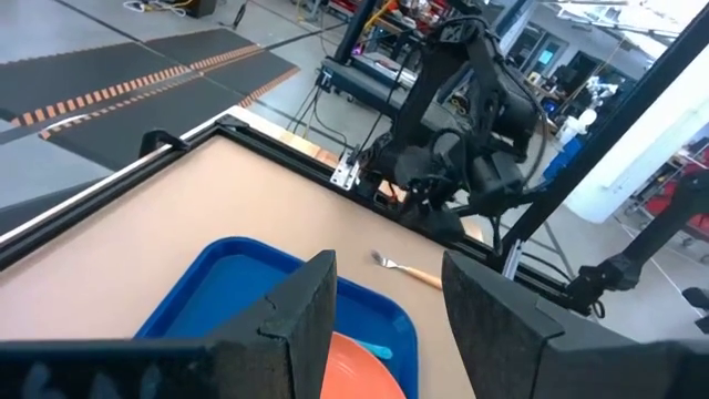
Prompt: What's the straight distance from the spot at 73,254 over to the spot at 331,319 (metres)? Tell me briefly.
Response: Somewhere around 0.543 meters.

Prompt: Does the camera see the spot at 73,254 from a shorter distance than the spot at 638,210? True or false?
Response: True

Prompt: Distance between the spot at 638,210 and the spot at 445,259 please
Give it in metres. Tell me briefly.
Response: I'd say 5.633 meters.

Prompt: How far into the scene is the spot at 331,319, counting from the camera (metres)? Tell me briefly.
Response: The depth is 0.095 meters.

